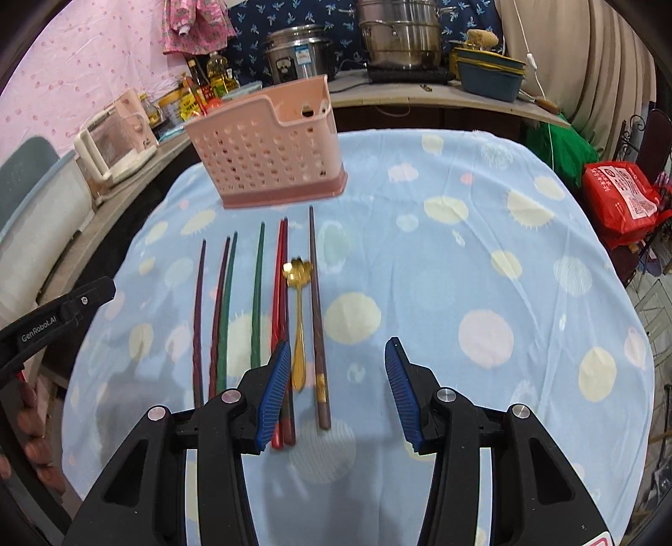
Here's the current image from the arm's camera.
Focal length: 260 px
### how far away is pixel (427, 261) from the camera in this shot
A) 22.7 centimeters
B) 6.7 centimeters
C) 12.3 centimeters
A)

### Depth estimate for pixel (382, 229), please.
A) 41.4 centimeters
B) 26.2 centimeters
B)

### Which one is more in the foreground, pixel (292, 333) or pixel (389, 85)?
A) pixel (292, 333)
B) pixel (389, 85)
A)

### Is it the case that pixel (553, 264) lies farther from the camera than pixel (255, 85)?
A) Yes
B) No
B)

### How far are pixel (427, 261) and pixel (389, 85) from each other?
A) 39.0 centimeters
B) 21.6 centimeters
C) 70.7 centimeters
C)

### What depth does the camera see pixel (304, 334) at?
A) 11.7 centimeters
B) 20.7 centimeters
B)

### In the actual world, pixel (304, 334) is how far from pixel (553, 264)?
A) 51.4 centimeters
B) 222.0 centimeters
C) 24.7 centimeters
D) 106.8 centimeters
C)

